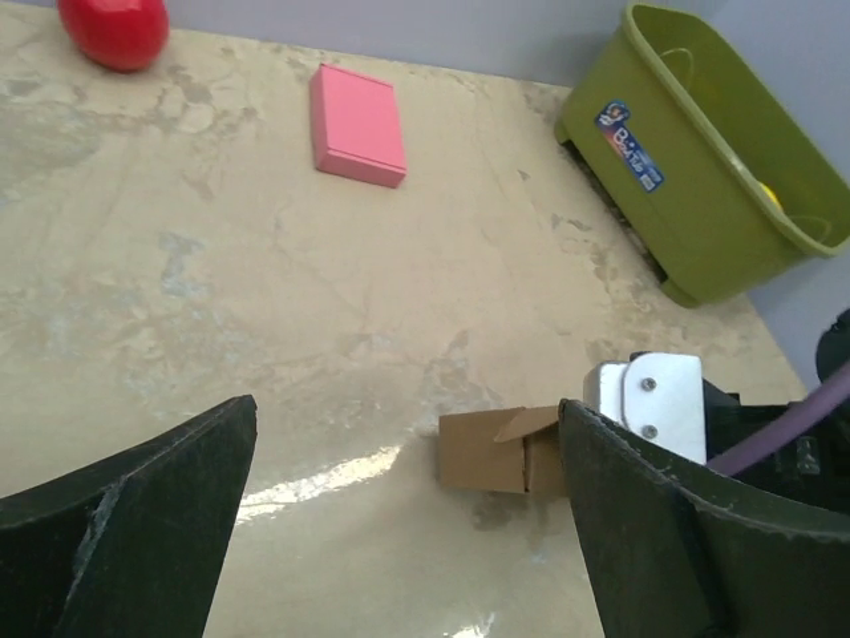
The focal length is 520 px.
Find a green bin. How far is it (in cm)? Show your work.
Pixel: (691, 200)
Edges: (603, 53), (783, 270)
Apparent span = sqrt((783 - 603)^2 + (270 - 53)^2) = 282 px
True span: about 33.0 cm
Distance from the camera = focal length * true span / apparent span = 520 * 33.0 / 282 = 60.9 cm
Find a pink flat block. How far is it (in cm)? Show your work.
Pixel: (356, 122)
Edges: (310, 128), (399, 123)
Apparent span = sqrt((399 - 310)^2 + (128 - 123)^2) = 89 px
True span: about 9.1 cm
Distance from the camera = focal length * true span / apparent span = 520 * 9.1 / 89 = 53.2 cm
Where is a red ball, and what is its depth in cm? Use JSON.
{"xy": [114, 29], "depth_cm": 39.7}
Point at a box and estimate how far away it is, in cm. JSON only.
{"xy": [485, 453], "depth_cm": 33.6}
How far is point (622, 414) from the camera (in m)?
0.21
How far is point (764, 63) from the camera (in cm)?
74.2
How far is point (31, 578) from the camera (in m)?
0.06
